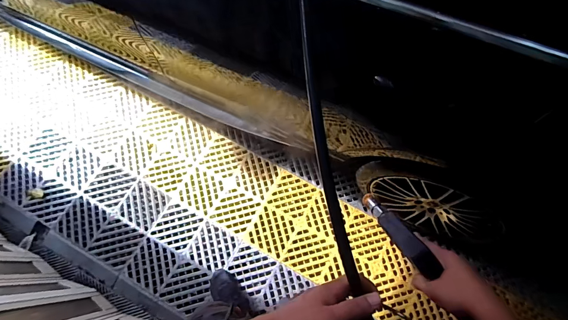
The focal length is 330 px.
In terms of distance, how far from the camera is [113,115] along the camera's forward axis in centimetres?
181.4

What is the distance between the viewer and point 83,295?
1.306 meters

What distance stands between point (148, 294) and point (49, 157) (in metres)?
0.909

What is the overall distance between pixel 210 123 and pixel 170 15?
21.77 inches

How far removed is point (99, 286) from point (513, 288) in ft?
6.468

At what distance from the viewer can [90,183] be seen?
1.681 meters

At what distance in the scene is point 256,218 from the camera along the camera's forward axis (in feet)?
5.326

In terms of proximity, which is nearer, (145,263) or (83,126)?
(145,263)

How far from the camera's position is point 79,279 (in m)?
1.533

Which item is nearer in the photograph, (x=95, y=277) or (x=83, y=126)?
(x=95, y=277)

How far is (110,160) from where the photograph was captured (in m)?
1.726

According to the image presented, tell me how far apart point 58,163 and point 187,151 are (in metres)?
0.669

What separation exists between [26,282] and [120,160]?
2.261ft

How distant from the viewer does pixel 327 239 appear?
1.623m

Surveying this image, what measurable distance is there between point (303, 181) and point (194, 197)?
22.07 inches

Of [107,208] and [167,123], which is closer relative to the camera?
[107,208]

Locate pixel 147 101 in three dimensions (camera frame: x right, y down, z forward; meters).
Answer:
(-0.758, -0.324, 1.830)

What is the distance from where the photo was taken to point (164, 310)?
1479mm

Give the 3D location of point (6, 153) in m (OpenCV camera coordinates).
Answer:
(-1.458, -0.036, 1.740)

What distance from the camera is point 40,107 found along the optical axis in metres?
1.820

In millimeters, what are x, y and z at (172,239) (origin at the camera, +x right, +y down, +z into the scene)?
(-539, 384, 1600)
